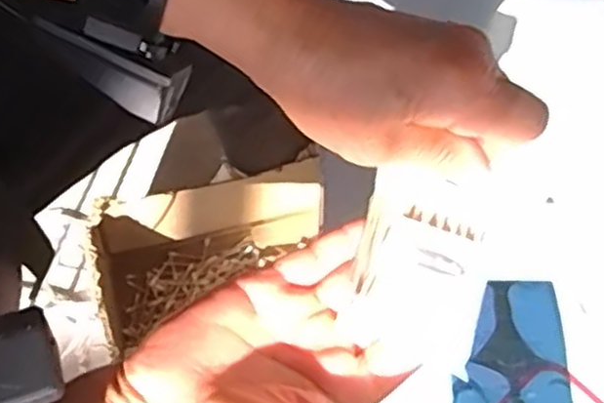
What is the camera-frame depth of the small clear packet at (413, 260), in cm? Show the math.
Edges: (452, 180), (413, 363)
Actual size across the line of sight ≈ 7.9 cm
Size in pixels = √((452 − 413)² + (363 − 180)²) = 187 px
Focal length ≈ 730 px
Depth = focal length × actual size ÷ size in pixels = 730 × 7.9 ÷ 187 = 30.8 cm
